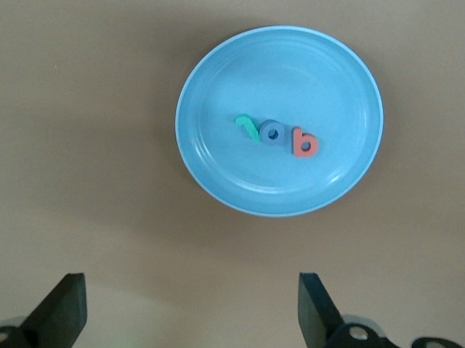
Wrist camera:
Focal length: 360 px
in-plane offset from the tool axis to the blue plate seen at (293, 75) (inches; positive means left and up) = (-3, 4)
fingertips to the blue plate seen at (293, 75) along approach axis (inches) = 8
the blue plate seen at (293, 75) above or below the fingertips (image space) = above
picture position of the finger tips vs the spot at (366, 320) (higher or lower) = higher
